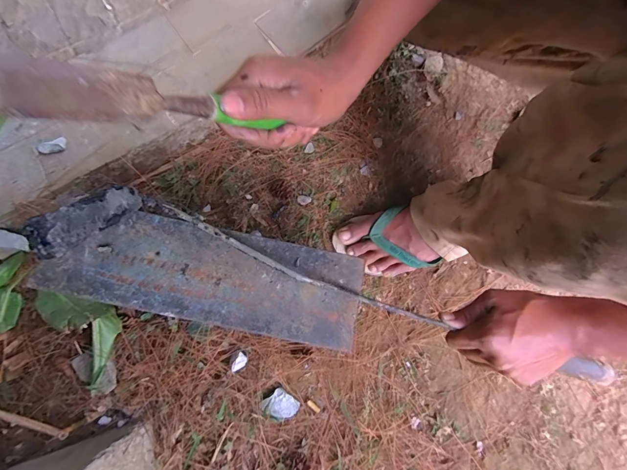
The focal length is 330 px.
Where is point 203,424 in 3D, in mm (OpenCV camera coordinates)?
(-161, 279, 489)

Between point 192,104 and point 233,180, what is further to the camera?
point 233,180

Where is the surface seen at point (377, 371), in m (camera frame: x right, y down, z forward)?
(0.101, 0.215, 0.524)

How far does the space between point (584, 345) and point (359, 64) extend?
0.349 meters

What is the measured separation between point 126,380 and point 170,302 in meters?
0.245

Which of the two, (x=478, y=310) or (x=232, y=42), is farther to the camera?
(x=232, y=42)

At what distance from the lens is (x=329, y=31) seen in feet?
1.827

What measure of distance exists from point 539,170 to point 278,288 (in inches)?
9.85

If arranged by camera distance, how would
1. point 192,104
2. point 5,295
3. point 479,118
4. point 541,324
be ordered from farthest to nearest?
1. point 479,118
2. point 5,295
3. point 541,324
4. point 192,104

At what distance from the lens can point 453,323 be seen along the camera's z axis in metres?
0.364

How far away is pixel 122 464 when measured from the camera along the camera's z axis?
1.330ft

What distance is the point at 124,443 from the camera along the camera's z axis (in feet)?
1.381

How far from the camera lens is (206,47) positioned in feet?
1.780

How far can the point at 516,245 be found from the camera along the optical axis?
0.244 meters

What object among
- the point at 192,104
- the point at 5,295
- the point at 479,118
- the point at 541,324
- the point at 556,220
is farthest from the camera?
the point at 479,118

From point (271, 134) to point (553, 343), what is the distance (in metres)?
0.351

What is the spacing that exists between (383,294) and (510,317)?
0.226m

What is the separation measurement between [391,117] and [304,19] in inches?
8.80

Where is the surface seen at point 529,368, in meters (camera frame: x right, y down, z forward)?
(0.223, 0.138, 0.343)

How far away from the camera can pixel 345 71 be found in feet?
0.946

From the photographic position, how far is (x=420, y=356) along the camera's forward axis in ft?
1.738

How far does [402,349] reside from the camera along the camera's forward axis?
0.532 meters

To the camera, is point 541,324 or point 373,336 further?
point 373,336
